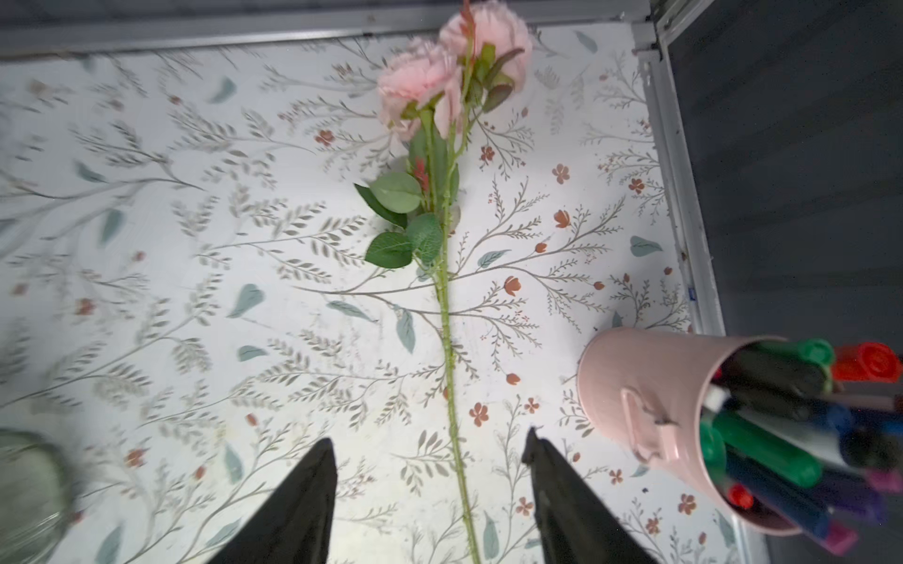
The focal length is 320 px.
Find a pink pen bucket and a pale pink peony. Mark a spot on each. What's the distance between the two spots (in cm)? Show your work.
Pink pen bucket: at (644, 372), depth ≈ 20.8 cm
Pale pink peony: at (421, 73), depth ≈ 21.4 cm
Difference in the image plane ≈ 23.8 cm
Depth difference = 21.4 - 20.8 = 0.6 cm
Straight-line distance = sqrt(difference in the image plane^2 + depth difference^2) = sqrt(23.8^2 + 0.6^2) = 23.8 cm
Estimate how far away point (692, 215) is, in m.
0.299
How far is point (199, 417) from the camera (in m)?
0.244
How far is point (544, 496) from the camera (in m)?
0.087
